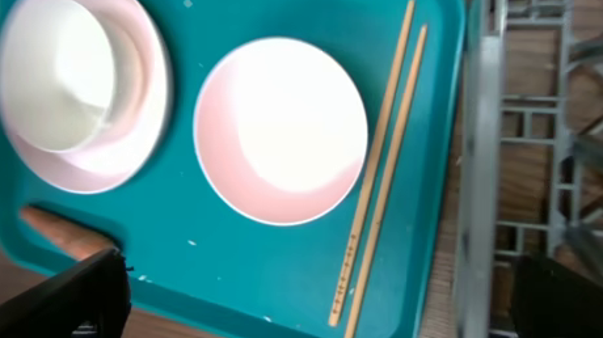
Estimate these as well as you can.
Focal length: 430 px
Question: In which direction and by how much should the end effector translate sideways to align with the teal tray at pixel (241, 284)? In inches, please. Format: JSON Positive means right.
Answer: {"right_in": -2.5}

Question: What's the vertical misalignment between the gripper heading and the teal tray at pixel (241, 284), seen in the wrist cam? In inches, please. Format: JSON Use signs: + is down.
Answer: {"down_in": 7.6}

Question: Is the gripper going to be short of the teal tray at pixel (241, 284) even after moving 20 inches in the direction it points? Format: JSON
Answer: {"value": false}

